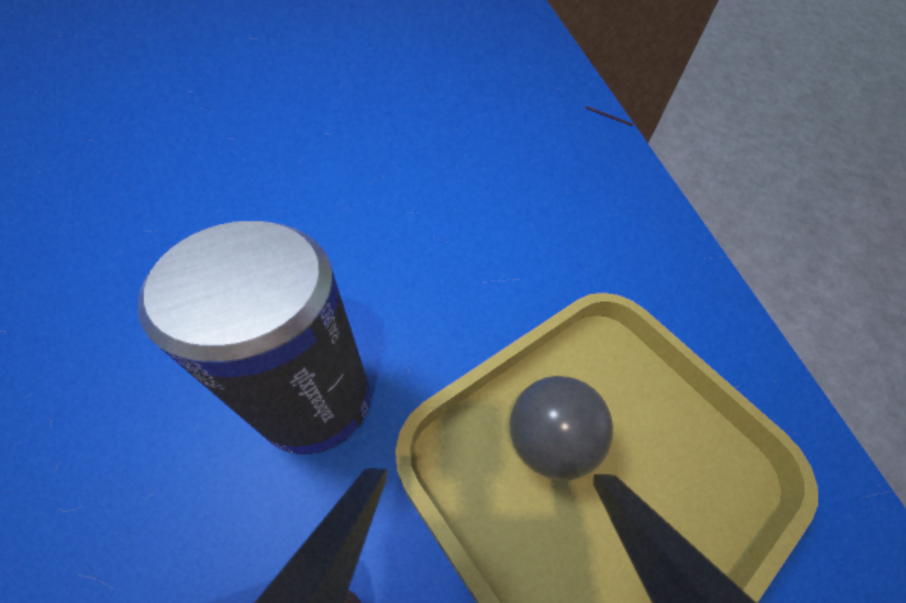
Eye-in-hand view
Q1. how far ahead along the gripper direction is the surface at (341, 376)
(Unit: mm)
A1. 56

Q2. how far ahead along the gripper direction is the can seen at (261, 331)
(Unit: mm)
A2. 7

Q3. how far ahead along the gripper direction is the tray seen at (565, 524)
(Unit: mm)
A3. 79

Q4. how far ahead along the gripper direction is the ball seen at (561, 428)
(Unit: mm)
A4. 59

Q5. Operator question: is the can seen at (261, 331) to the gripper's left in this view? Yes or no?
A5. Yes

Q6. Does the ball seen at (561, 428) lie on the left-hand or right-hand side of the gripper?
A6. right

